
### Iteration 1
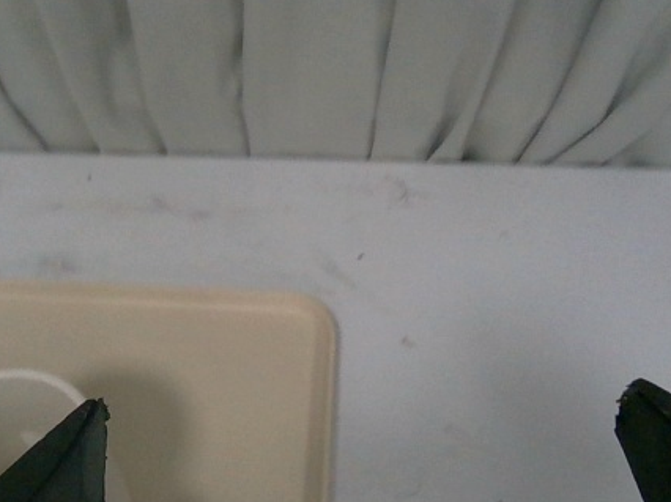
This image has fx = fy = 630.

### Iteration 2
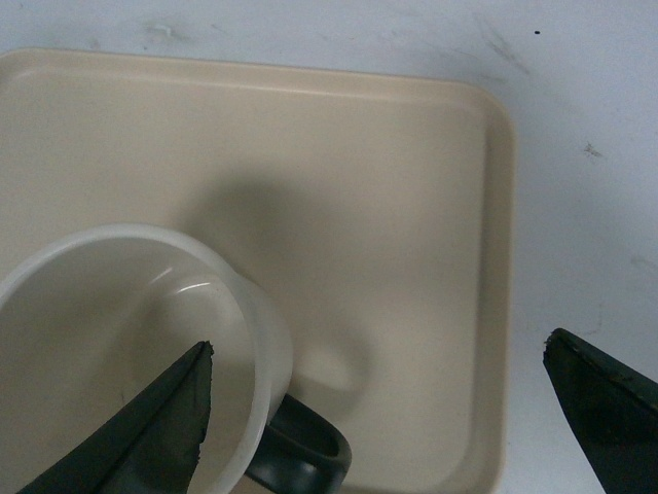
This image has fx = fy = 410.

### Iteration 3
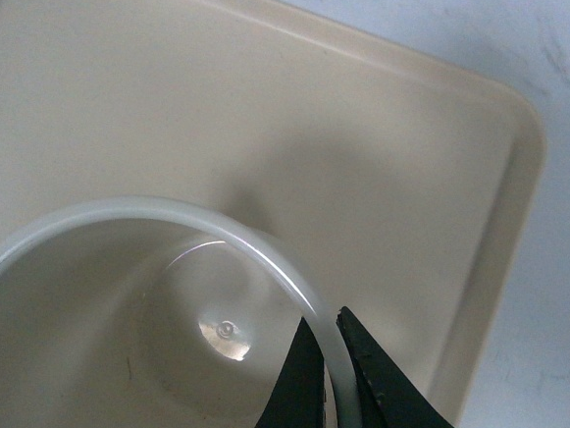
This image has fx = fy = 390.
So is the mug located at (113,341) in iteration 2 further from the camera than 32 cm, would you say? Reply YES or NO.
NO
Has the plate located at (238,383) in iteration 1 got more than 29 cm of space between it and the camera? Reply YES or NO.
YES
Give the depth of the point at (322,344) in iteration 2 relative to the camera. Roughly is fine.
Somewhere near 20 cm.
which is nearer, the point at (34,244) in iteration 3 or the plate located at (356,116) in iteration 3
the point at (34,244) in iteration 3
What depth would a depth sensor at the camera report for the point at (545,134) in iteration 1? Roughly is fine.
Around 50 cm.
